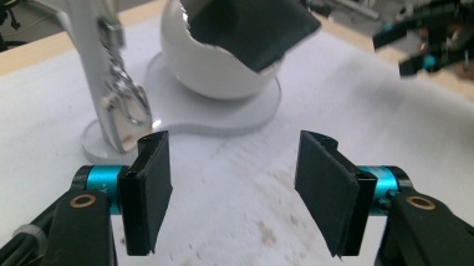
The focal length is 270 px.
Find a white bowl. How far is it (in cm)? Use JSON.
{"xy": [214, 62], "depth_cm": 24.6}
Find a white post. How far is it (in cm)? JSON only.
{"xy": [98, 75], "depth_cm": 19.2}
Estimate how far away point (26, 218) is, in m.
0.21
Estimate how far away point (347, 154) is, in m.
0.30
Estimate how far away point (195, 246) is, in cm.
21.3
